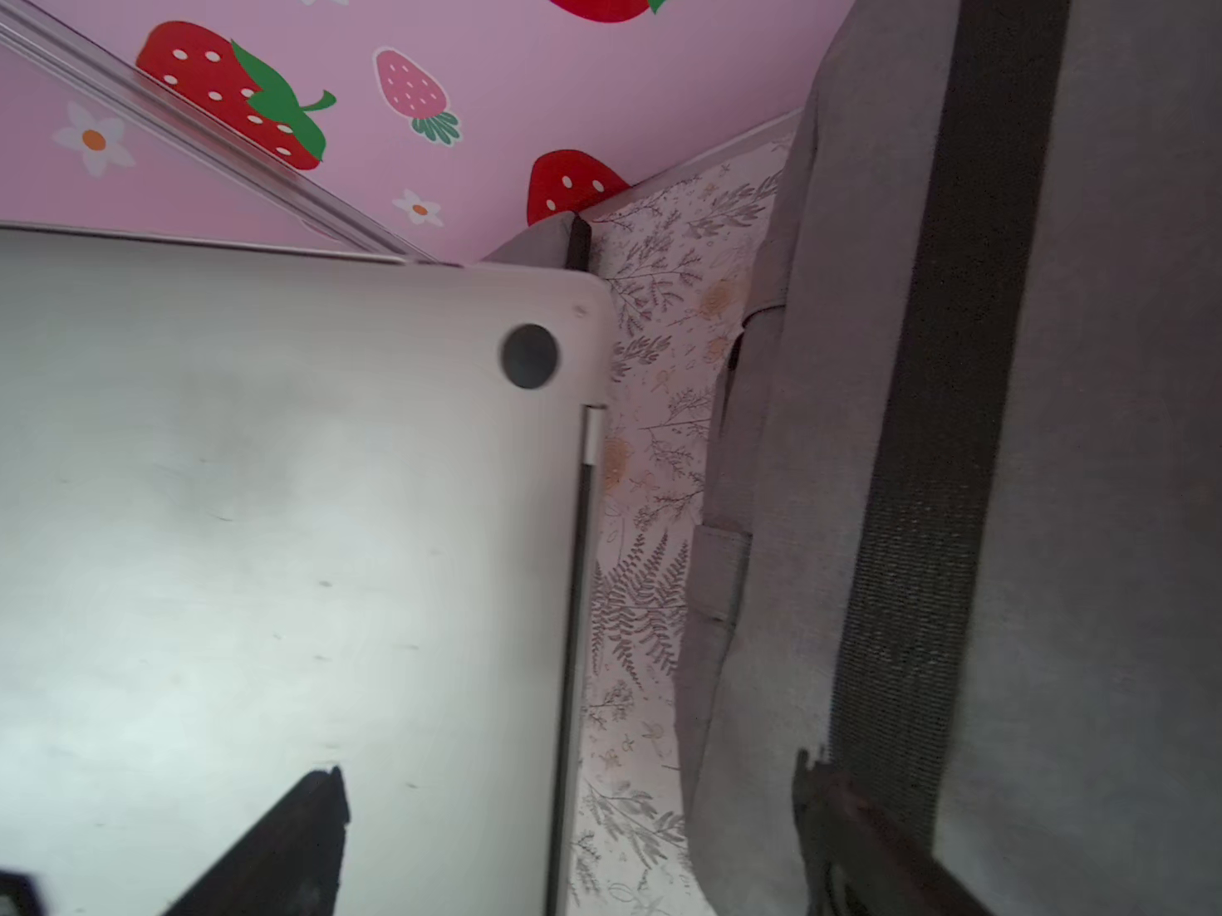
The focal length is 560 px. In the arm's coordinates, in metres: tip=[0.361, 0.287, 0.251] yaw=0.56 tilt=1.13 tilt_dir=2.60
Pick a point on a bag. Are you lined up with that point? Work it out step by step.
Bag: at (1162, 431)
Going straight down, the gripper lands at: (861, 805)
Error right in the image ~ 0.101 m
Error up in the image ~ 0.083 m
Image right, in the arm's axes = (cos(yaw), sin(yaw)) = (cos(0.56), sin(0.56)) = (0.847, 0.531)
Image up, in the arm's axes = (-sin(yaw), cos(yaw)) = (-0.531, 0.847)
Move = error right * image right + error up * image up = 0.101 * (0.847, 0.531) + 0.083 * (-0.531, 0.847) = (0.041, 0.124) m
Goal = tip + move = (0.361, 0.287) + (0.041, 0.124) = (0.402, 0.411) m
Length of the move = sqrt(0.041**2 + 0.124**2) = 0.131 m
Lined up (within 0.02 m)? 0.131 >= 0.02, so no
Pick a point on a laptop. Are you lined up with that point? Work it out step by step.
Laptop: at (212, 516)
Going straight down, the gripper lands at: (861, 805)
Error right in the image ~ -0.087 m
Error up in the image ~ 0.063 m
Image right, in the arm's axes = (cos(yaw), sin(yaw)) = (cos(0.56), sin(0.56)) = (0.847, 0.531)
Image up, in the arm's axes = (-sin(yaw), cos(yaw)) = (-0.531, 0.847)
Move = error right * image right + error up * image up = -0.087 * (0.847, 0.531) + 0.063 * (-0.531, 0.847) = (-0.107, 0.007) m
Goal = tip + move = (0.361, 0.287) + (-0.107, 0.007) = (0.254, 0.294) m
Length of the move = sqrt((-0.107)**2 + 0.007**2) = 0.107 m
Lined up (within 0.02 m)? 0.107 >= 0.02, so no
